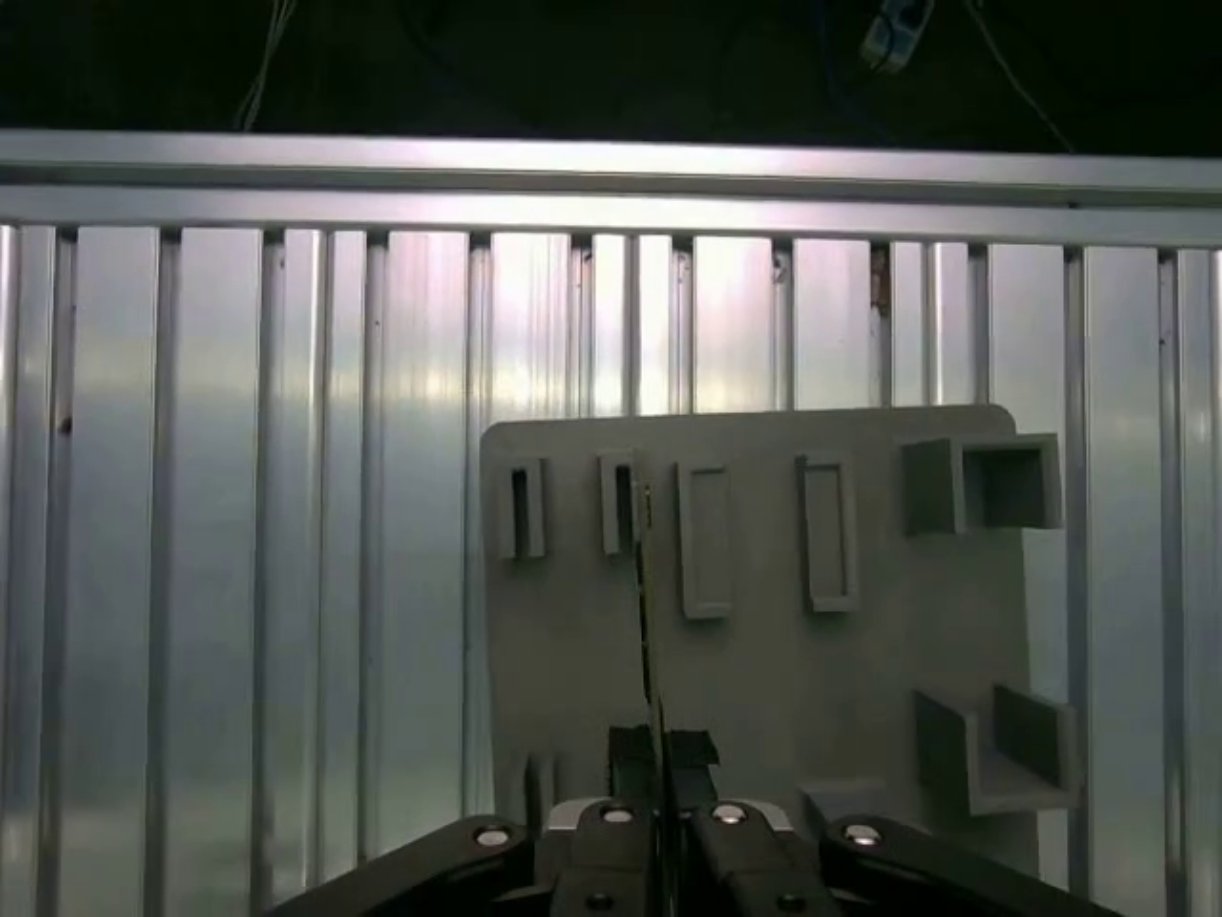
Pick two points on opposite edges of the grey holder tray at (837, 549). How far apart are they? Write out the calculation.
Physical size ~ 20.5 cm
Edge pixels: (489, 653), (1025, 635)
Size in pixels = sqrt((1025 - 489)**2 + (653 - 635)**2) = 536 px
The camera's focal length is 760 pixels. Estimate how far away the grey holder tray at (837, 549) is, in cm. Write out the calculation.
Depth = focal length * physical size / size in pixels = 760 * 20.5 / 536 = 29.1 cm
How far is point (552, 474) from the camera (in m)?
0.285
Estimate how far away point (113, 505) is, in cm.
28.6
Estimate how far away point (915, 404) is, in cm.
29.8
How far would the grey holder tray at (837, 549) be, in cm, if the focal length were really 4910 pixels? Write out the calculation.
Depth = focal length * physical size / size in pixels = 4910 * 20.5 / 536 = 187.8 cm
